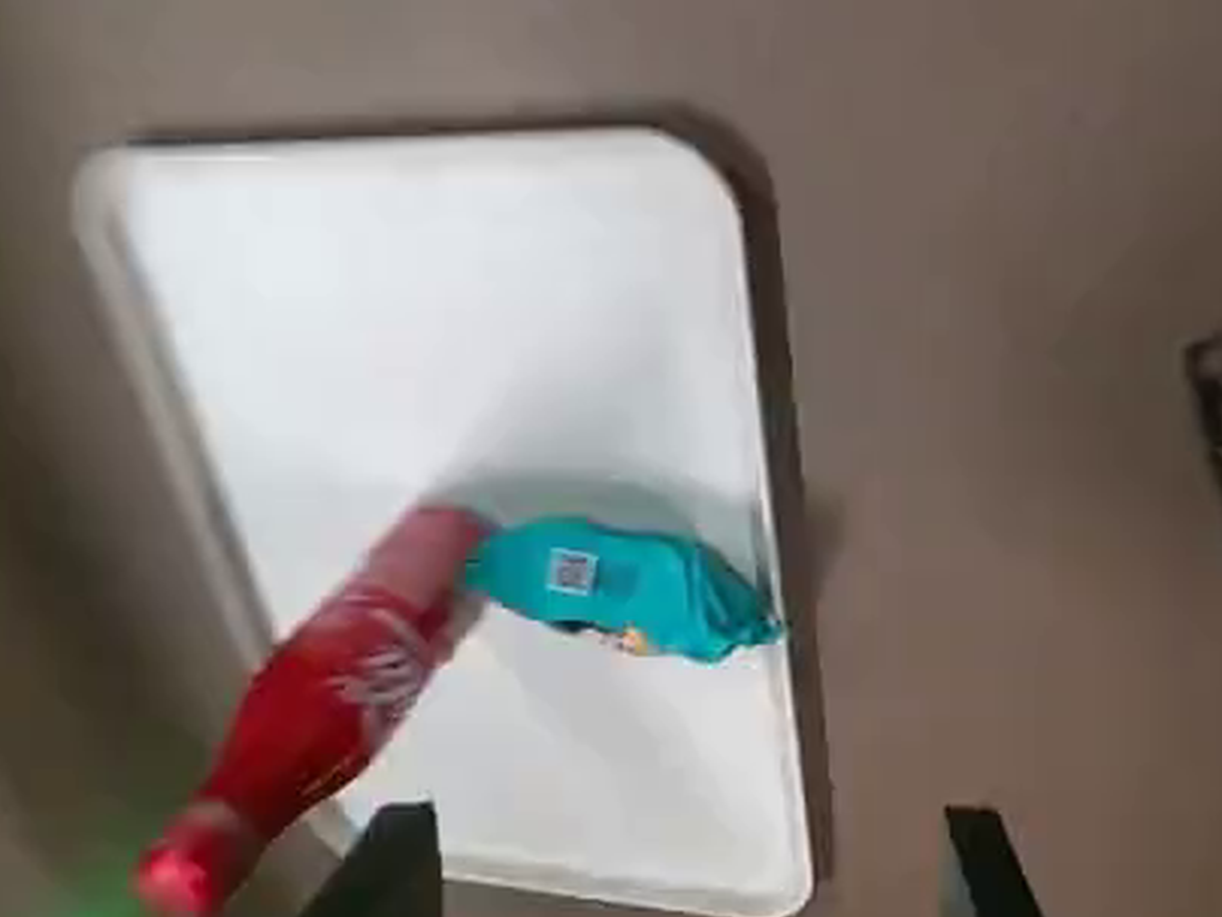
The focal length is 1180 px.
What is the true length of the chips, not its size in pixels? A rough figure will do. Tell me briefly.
Estimated 12 cm.
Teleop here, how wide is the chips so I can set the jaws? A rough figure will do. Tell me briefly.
Looks like 4 cm.
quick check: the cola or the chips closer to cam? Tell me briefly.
The cola.
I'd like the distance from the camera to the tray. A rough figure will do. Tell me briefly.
45 cm, roughly.
